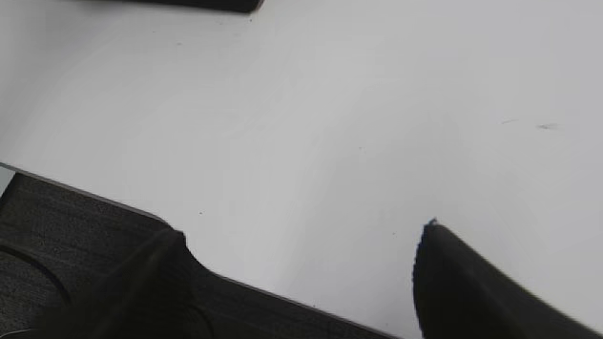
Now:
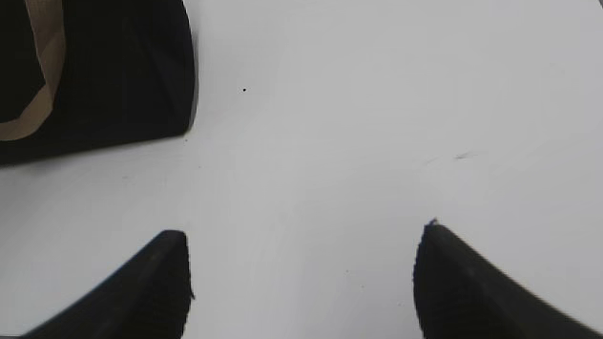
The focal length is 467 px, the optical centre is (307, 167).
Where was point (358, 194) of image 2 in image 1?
[416, 134]
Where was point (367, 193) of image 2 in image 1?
[427, 136]
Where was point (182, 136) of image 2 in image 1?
[248, 14]
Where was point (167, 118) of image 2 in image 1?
out of view
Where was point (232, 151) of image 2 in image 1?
[296, 47]
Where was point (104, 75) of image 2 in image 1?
out of view
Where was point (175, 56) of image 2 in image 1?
out of view
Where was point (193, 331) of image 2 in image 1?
[213, 223]
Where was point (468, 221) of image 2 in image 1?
[526, 198]
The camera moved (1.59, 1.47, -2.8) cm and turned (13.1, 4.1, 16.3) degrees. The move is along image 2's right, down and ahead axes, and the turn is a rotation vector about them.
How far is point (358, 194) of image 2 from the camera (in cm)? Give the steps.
Match in image 1: (416, 134)
Lens distortion: small
Corrected for the turn = (416, 134) rotated by (-13.1, -4.1, -16.3) degrees = (383, 215)
Disparity in x = 383 − 358 = 25 px
Pixels from centre = 383 − 307 = 76 px
Depth = (focal length × move right − pixels from centre × move ahead) / disparity = (467 × 1.59 − 76 × (-2.8)) / 25 = (742.53 − (-212.8)) / 25 = 955.33 / 25 = 38.2 cm
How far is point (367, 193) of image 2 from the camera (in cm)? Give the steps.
Match in image 1: (427, 136)
Lens distortion: small
Corrected for the turn = (427, 136) rotated by (-13.1, -4.1, -16.3) degrees = (394, 214)
Disparity in x = 394 − 367 = 27 px
Pixels from centre = 394 − 307 = 87 px
Depth = (focal length × move right − pixels from centre × move ahead) / disparity = (467 × 1.59 − 87 × (-2.8)) / 27 = (742.53 − (-243.6)) / 27 = 986.13 / 27 = 36.5 cm
